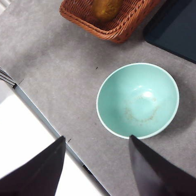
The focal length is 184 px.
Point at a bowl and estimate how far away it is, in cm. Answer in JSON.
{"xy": [138, 100], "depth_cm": 32.2}
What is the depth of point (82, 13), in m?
0.45
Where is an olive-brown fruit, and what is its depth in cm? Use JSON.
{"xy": [106, 8], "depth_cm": 38.0}
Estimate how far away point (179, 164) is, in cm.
26.1
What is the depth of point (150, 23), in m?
0.37
